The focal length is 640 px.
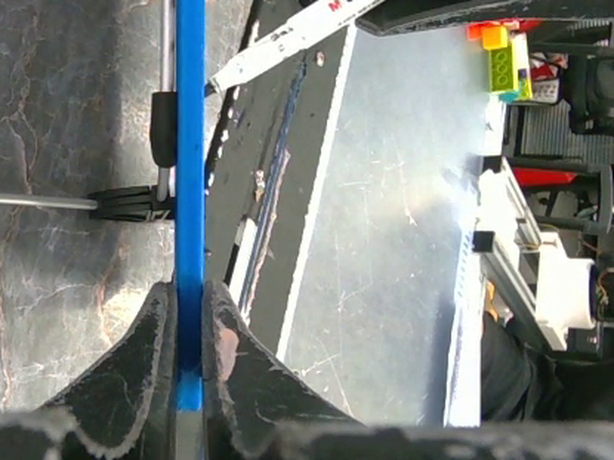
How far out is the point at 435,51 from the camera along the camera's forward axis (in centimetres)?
76.6

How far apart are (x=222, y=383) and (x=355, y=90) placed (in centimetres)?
51.8

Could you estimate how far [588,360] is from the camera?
3.726ft

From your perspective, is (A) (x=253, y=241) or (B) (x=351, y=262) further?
(B) (x=351, y=262)

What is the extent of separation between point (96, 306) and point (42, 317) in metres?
0.04

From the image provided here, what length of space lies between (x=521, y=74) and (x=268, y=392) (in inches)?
38.94

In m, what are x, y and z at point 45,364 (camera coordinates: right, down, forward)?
(-0.124, 0.065, 0.289)

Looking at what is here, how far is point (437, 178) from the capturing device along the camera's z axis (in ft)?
2.48

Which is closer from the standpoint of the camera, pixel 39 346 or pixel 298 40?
pixel 298 40

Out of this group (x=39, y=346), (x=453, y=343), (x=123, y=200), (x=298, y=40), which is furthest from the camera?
(x=453, y=343)

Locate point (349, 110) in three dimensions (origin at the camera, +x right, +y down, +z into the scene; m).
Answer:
(0.035, -0.105, 0.571)

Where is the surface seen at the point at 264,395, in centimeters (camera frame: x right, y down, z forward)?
(-0.6, 2.2, 8.5)

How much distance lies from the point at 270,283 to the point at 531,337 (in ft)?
2.61

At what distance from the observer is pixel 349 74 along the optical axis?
0.57 meters

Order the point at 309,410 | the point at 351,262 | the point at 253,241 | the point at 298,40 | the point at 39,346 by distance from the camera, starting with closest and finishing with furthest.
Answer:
the point at 309,410, the point at 298,40, the point at 39,346, the point at 253,241, the point at 351,262

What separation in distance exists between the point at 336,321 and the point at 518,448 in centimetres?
50.9

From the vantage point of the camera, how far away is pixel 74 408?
0.08 meters

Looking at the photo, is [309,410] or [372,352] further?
[372,352]

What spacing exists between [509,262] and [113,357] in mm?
887

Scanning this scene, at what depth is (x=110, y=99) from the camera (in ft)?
1.07

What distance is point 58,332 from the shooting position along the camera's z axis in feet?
0.97

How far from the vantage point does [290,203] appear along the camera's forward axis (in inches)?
18.95

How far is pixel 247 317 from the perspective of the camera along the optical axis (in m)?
0.43
